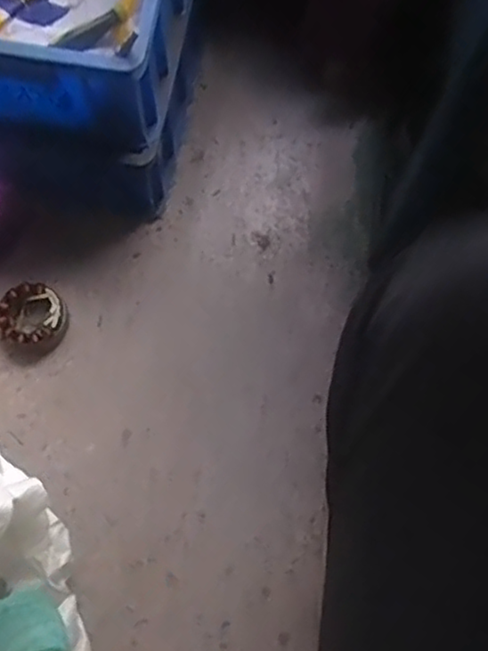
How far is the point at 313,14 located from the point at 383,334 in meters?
0.664

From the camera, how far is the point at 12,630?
53.7 centimetres

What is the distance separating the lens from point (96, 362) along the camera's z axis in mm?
863

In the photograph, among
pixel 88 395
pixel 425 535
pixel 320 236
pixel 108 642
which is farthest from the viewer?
pixel 320 236

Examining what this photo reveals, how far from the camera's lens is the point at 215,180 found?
0.952 metres

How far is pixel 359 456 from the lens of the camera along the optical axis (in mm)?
443

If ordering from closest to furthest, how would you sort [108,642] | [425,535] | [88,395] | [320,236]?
[425,535] < [108,642] < [88,395] < [320,236]

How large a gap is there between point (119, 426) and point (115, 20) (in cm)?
48.8

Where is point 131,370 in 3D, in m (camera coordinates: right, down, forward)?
(-0.149, 0.062, 0.863)

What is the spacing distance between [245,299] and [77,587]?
419 mm

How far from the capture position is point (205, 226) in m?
0.931

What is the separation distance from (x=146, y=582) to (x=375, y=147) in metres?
0.668

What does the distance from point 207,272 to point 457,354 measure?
0.544m

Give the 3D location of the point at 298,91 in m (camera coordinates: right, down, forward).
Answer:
(0.078, -0.338, 0.993)

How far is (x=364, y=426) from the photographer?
439 millimetres

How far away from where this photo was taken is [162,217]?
928mm

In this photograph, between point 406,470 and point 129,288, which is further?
point 129,288

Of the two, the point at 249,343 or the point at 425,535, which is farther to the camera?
the point at 249,343

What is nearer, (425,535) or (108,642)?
(425,535)

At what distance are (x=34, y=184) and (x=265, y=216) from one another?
0.311 m

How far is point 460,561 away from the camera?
0.399m

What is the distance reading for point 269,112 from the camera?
1002mm

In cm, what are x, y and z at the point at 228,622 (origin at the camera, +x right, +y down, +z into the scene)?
(-1.9, 35.2, 76.6)
